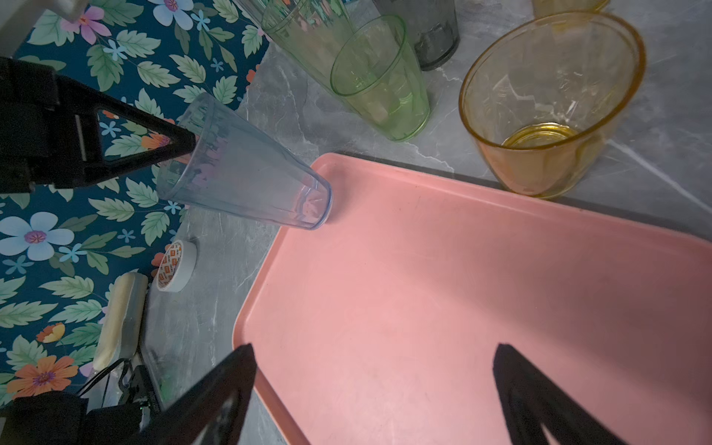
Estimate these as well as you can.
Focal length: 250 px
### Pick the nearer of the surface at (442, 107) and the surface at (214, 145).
the surface at (214, 145)

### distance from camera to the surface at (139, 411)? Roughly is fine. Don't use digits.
thirty-seven centimetres

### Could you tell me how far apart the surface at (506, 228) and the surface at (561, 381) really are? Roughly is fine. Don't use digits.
ten centimetres

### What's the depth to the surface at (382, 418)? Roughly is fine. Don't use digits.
twenty-one centimetres

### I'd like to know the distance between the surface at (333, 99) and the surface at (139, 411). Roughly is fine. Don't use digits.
fifty-three centimetres

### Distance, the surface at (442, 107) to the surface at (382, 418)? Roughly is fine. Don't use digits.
twenty-nine centimetres

